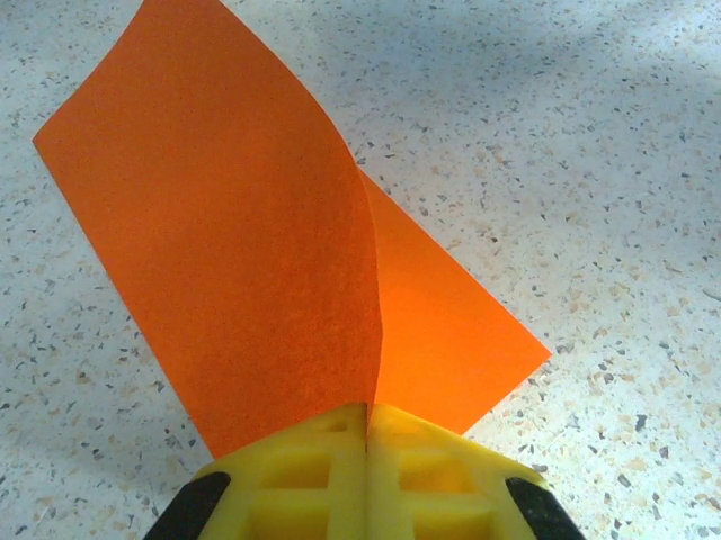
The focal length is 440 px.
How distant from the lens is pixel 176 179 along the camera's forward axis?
0.168 metres

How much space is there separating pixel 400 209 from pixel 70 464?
13.3 centimetres

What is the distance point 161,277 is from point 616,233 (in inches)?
6.45

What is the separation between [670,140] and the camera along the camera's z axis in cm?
18.0

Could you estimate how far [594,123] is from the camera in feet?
0.608

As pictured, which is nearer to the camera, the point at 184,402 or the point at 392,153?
the point at 184,402

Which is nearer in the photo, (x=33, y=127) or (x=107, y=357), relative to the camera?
(x=107, y=357)

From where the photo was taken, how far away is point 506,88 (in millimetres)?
197

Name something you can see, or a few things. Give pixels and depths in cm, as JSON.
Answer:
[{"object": "paper", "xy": [248, 248], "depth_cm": 15.4}]

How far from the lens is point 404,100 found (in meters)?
0.194

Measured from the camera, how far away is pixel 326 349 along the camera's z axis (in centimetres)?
13.5

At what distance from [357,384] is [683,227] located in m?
0.133

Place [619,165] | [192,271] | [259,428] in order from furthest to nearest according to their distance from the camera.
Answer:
[619,165], [192,271], [259,428]

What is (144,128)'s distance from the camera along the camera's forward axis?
17.9 centimetres

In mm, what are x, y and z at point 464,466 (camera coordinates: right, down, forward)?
(16, 31, 68)

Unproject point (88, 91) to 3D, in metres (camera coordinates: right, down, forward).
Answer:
(-0.120, -0.078, 0.191)

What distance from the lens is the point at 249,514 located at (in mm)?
58

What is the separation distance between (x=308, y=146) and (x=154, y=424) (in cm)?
11.0
